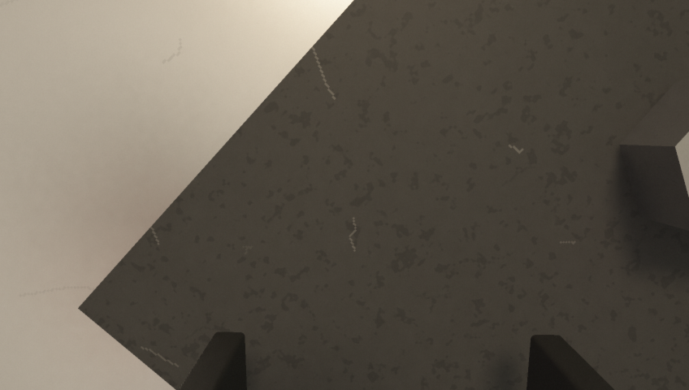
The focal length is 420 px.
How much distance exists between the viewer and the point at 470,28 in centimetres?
11.4

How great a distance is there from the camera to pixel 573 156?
118mm

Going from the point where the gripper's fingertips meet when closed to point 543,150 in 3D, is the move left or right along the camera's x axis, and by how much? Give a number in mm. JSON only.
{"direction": "right", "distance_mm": 45}

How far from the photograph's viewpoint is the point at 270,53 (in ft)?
0.379

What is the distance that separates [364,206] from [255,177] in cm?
3.2

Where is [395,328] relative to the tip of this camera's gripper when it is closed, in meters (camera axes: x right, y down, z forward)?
(0.005, -0.004, 0.019)

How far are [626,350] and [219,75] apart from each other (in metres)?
0.145

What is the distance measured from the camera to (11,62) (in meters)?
0.116

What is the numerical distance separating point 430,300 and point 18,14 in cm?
14.0

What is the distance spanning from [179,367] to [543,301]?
112 millimetres

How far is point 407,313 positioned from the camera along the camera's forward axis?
12.5 cm

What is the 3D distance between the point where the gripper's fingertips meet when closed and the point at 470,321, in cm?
3.3

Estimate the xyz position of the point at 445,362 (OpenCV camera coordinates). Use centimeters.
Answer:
(3.1, 5.1, 12.7)

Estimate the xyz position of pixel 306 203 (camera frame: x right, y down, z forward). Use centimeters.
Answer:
(-1.1, 0.2, 12.1)

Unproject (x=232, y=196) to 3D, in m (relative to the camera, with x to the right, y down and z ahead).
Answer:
(-0.032, 0.000, 0.120)

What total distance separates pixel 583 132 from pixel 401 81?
0.174ft

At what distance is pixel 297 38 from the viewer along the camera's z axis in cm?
11.5

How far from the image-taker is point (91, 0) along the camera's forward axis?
0.114 m

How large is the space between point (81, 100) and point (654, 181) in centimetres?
15.6

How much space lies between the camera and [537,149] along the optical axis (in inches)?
4.65

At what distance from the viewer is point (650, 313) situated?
0.125 meters
